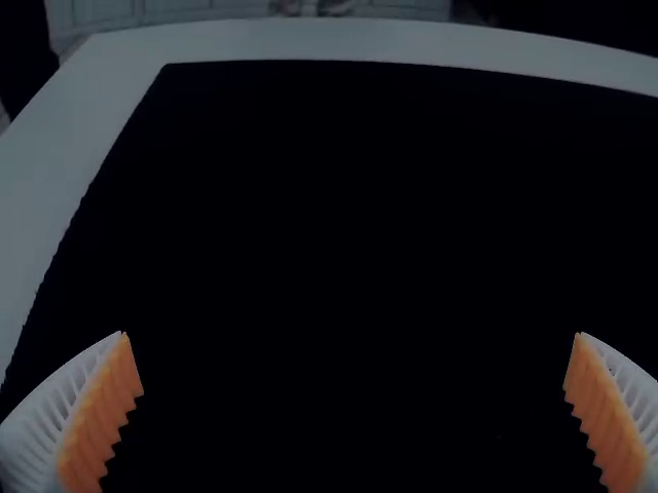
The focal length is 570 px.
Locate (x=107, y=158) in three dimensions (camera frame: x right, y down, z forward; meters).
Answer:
(-0.252, -0.098, 0.510)

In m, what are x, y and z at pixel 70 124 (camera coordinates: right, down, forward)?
(-0.356, -0.163, 0.597)

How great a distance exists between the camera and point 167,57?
0.76m

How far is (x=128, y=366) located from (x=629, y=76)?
95.0cm

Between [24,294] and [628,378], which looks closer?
[628,378]

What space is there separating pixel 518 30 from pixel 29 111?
115.23 inches

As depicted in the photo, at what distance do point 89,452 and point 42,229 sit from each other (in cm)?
43.2

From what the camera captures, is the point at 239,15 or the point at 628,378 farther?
the point at 239,15

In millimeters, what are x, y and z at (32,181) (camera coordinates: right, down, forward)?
(-350, -81, 507)

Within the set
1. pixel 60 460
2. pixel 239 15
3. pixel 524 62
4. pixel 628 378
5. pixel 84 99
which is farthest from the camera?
pixel 239 15

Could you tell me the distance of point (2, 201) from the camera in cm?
47.9

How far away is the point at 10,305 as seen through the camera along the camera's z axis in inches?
14.82

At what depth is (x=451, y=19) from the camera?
3.15 m

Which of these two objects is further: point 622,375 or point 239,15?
point 239,15

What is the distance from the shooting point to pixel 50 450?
0.274 feet

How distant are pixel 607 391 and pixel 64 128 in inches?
26.07

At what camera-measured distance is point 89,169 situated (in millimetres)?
521

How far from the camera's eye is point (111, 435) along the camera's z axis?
10.6cm

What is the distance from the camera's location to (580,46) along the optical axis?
3.039 feet

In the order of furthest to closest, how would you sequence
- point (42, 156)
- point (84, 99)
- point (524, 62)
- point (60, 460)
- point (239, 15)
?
point (239, 15), point (524, 62), point (84, 99), point (42, 156), point (60, 460)

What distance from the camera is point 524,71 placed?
30.26 inches

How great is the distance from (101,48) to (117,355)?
2.875 feet

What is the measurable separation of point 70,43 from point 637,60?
3313 millimetres
